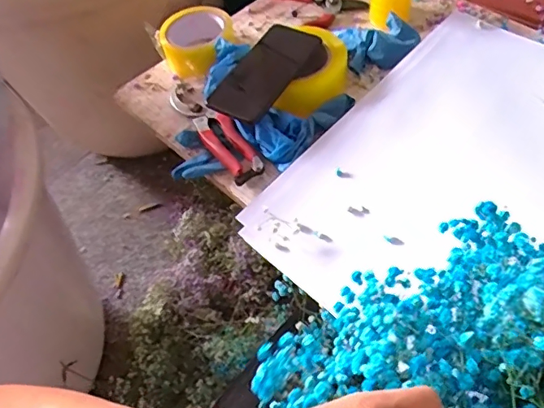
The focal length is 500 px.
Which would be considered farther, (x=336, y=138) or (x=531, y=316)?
(x=336, y=138)

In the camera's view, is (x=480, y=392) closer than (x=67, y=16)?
Yes

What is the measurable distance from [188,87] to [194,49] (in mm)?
53

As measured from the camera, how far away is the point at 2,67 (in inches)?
40.00

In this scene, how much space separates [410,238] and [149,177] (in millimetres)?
1088

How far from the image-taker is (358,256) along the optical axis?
50.2 centimetres

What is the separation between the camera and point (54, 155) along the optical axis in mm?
1447

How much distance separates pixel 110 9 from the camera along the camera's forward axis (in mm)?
981

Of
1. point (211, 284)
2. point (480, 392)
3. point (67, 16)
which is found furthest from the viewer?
point (211, 284)

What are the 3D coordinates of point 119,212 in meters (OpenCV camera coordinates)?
(-0.426, 0.024, 1.426)

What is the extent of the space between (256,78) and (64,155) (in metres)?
1.038

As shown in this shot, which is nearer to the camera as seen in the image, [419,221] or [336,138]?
[419,221]

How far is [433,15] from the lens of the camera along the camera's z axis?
0.754m

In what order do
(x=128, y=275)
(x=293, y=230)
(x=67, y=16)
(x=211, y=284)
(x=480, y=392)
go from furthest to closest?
(x=128, y=275), (x=211, y=284), (x=67, y=16), (x=293, y=230), (x=480, y=392)

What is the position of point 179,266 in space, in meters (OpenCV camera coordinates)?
(-0.212, 0.145, 1.164)

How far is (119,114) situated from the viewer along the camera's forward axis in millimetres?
1372

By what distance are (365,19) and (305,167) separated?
1.064ft

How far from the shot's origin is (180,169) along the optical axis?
1.977 ft

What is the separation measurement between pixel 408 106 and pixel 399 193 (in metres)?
0.129

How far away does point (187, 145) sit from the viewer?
2.079 ft

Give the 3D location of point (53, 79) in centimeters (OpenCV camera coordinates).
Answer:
(-48.1, -27.5, 113.1)

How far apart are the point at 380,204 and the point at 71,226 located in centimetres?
112.4

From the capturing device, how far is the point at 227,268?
111.9 centimetres
